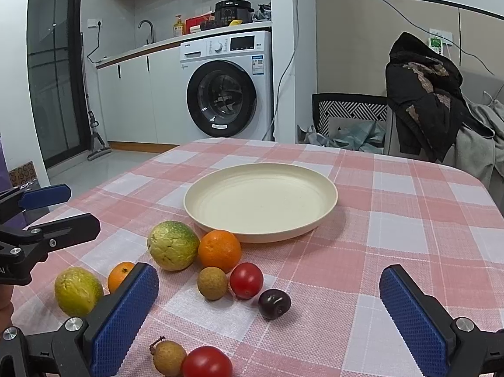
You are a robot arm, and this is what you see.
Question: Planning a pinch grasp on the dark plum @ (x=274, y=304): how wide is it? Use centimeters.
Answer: approximately 2.6 cm

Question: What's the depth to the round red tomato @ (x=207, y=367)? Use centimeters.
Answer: approximately 13.1 cm

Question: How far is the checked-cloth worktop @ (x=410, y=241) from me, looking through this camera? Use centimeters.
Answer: approximately 28.0 cm

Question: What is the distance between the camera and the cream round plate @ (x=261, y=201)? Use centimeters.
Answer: approximately 37.0 cm

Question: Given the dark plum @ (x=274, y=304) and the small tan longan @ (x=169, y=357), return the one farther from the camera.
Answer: the dark plum

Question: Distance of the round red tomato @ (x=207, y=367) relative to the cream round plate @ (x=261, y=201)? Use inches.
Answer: approximately 10.1 in

